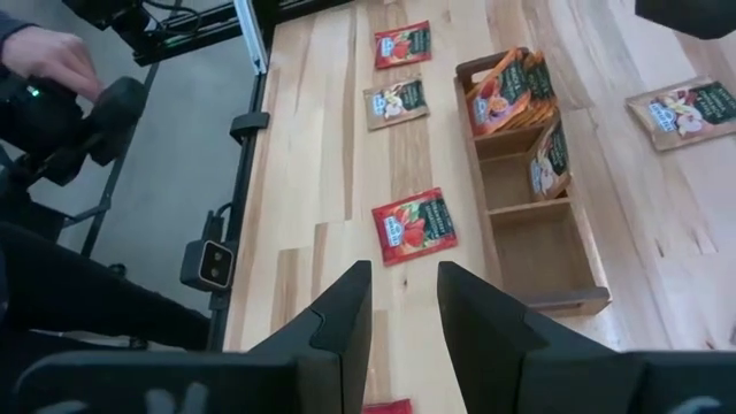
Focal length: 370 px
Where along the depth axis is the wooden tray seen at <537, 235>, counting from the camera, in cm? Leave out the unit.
33.2
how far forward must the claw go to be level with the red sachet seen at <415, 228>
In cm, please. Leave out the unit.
24.8
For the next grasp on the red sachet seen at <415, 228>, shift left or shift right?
right
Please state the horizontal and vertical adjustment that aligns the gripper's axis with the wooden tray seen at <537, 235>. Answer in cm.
13.9 to the right; 8.3 down
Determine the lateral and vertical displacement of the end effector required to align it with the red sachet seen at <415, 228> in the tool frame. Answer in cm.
3.6 to the right; 9.4 down
